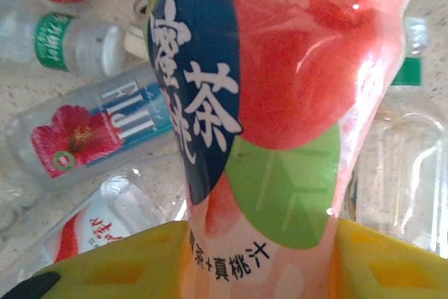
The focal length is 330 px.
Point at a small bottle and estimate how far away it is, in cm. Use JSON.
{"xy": [19, 31], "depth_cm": 21.5}
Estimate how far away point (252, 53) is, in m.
0.053
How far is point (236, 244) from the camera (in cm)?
6.5
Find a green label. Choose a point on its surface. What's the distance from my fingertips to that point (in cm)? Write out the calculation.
Where the fingertips would meet: at (256, 239), depth ~ 9.3 cm
Green label: at (50, 32), depth ~ 21.7 cm
Ahead = object depth - fingertip depth = 21.7 - 9.3 = 12.4 cm
Right of the fingertips ~ -13.4 cm
Down from the fingertips ~ -9.0 cm
Total distance = sqrt(ahead**2 + right**2 + down**2) = sqrt(12.4**2 + (-13.4)**2 + (-9.0)**2) = 20.4 cm
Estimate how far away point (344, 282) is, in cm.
6.6
